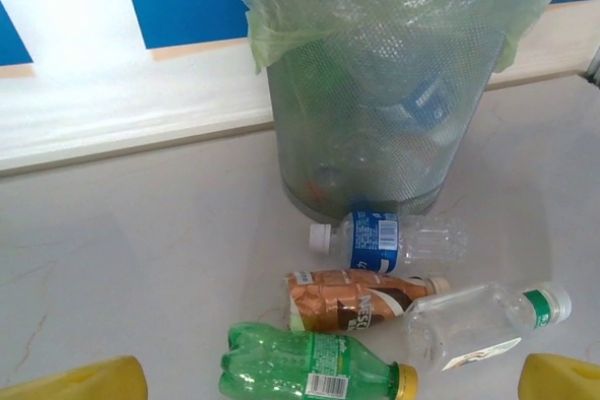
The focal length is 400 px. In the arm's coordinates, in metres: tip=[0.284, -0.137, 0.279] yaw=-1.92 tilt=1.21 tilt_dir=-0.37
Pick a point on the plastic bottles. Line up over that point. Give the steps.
Plastic bottles: at (306, 369)
Where the gripper would land: below the picture
Error right in the picture: about -0.008 m
Error up in the picture: about 0.091 m
Picture right, in the arm's axes = (cos(yaw), sin(yaw)) = (cos(-1.92), sin(-1.92)) = (-0.342, -0.940)
Picture up, in the arm's axes = (-sin(yaw), cos(yaw)) = (0.940, -0.342)
Move = error right * picture right + error up * picture up = -0.008 * (-0.342, -0.940) + 0.091 * (0.940, -0.342) = (0.088, -0.024) m
Goal = tip + move = (0.284, -0.137) + (0.088, -0.024) = (0.372, -0.161) m
Length of the move = sqrt(0.088^2 + (-0.024)^2) = 0.091 m
Lined up before the move (within 0.02 m)? 0.091 >= 0.02, so no
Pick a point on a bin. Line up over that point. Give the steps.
Bin: at (355, 118)
Where the gripper would land: below the picture
Error right in the picture: about 0.028 m
Error up in the picture: about 0.269 m
Picture right, in the arm's axes = (cos(yaw), sin(yaw)) = (cos(-1.92), sin(-1.92)) = (-0.342, -0.940)
Picture up, in the arm's axes = (-sin(yaw), cos(yaw)) = (0.940, -0.342)
Move = error right * picture right + error up * picture up = 0.028 * (-0.342, -0.940) + 0.269 * (0.940, -0.342) = (0.243, -0.118) m
Goal = tip + move = (0.284, -0.137) + (0.243, -0.118) = (0.527, -0.255) m
Length of the move = sqrt(0.243^2 + (-0.118)^2) = 0.270 m
Lined up before the move (within 0.02 m)? 0.270 >= 0.02, so no
